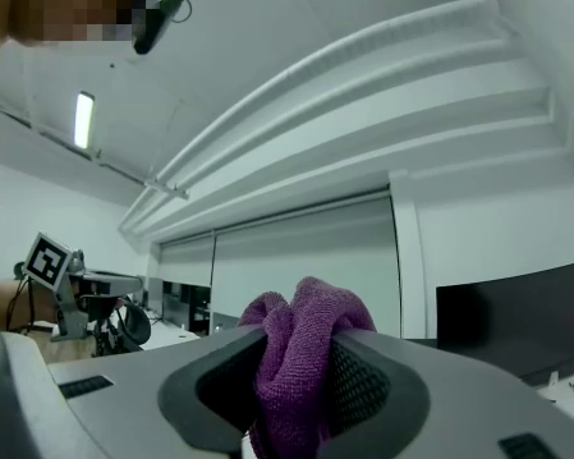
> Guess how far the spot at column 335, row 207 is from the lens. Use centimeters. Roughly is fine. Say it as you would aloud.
one hundred twenty-six centimetres
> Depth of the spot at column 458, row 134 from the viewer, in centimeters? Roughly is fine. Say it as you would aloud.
seventy-one centimetres
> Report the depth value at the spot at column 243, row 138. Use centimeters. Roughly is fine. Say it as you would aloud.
one hundred eight centimetres
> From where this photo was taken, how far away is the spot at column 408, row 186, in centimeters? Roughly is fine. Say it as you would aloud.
eighty-one centimetres
